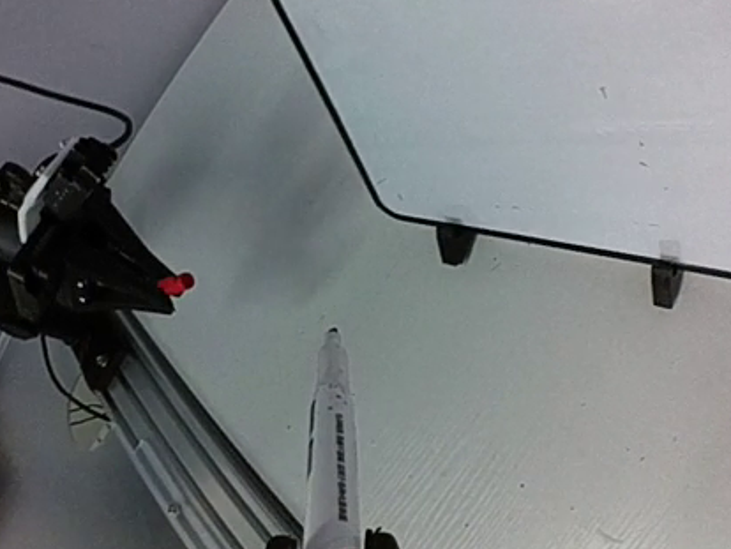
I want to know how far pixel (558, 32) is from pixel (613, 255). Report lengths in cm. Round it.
16
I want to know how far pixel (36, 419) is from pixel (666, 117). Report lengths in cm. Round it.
76
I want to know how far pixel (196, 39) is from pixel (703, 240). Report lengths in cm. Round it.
72
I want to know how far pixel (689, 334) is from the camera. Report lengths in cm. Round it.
34
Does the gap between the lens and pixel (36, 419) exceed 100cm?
No
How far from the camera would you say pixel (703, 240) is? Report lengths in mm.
313
